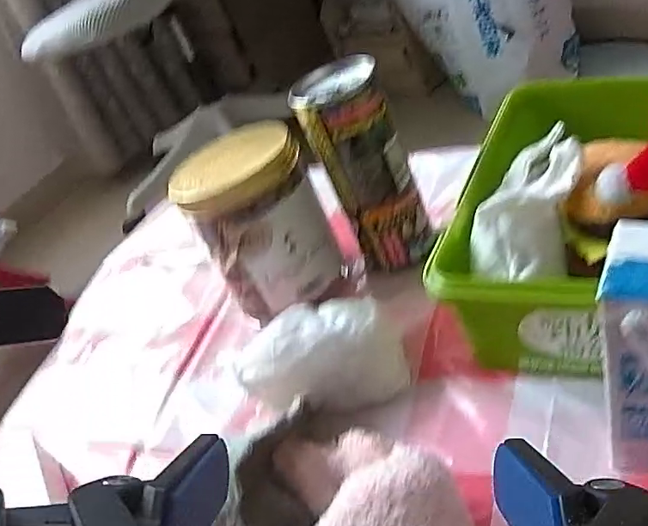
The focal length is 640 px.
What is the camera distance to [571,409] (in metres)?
0.28

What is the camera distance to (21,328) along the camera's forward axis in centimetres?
17.5

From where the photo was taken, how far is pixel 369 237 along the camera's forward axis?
39.9 centimetres

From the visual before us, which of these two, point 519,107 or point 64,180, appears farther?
point 64,180

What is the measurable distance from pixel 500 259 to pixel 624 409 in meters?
0.10

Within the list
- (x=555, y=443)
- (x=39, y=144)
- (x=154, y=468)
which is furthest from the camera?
(x=39, y=144)

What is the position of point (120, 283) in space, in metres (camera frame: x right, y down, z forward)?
(-0.180, 0.016, 0.548)

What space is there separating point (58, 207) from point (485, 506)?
1.66 metres

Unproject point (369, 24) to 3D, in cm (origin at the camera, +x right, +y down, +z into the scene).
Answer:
(9.5, -52.8, 135.0)

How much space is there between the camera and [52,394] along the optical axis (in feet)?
1.51

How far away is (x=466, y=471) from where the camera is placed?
0.27m

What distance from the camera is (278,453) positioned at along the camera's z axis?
0.865 ft

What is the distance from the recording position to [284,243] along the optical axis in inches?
14.90

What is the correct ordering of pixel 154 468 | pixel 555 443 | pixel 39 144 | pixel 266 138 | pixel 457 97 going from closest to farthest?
pixel 555 443, pixel 154 468, pixel 266 138, pixel 457 97, pixel 39 144

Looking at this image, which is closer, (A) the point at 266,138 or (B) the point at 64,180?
(A) the point at 266,138

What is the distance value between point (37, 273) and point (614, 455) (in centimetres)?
133.9

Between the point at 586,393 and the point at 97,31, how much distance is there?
3.209 ft

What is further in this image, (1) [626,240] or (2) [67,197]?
(2) [67,197]

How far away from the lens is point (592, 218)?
28.7cm

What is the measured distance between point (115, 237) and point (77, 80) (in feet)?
1.46

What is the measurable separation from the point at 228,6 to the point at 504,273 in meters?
1.57

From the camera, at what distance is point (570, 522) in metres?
0.09

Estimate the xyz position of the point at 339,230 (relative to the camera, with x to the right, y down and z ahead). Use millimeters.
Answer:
(11, -23, 468)
